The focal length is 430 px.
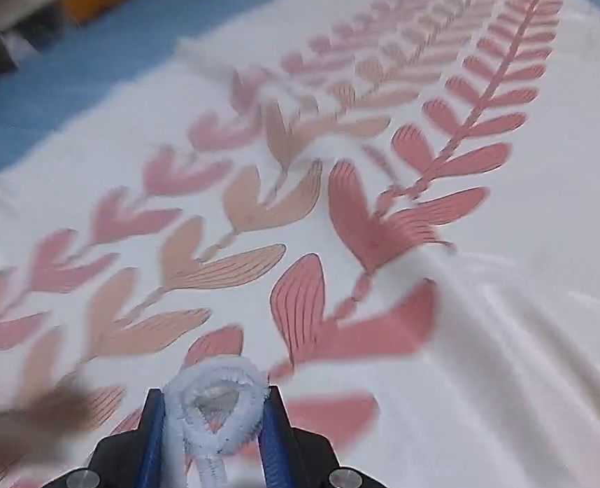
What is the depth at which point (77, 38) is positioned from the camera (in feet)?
4.07

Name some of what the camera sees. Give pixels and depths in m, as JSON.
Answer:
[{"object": "pale blue fuzzy pipe cleaner", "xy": [208, 432], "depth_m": 0.109}]

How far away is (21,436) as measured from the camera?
196 millimetres

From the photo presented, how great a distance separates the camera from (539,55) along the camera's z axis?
17.86 inches

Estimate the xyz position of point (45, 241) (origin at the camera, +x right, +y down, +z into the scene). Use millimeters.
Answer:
(-240, -7, 360)

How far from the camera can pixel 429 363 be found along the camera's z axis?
190 mm

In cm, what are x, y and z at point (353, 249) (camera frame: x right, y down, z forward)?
(3.3, 0.3, 26.1)

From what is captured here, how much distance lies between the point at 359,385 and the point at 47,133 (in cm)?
64.2

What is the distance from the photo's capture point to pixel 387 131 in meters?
0.38

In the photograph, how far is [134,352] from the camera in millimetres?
238

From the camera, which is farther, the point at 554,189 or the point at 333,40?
the point at 333,40

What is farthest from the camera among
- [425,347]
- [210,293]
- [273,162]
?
[273,162]

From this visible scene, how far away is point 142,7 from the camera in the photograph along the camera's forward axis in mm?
1268

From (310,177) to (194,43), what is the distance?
0.53 meters

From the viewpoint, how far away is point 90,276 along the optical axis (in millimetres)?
309

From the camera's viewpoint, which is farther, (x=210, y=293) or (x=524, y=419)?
(x=210, y=293)

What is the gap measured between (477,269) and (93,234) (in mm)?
310

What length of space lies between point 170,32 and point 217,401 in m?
0.94
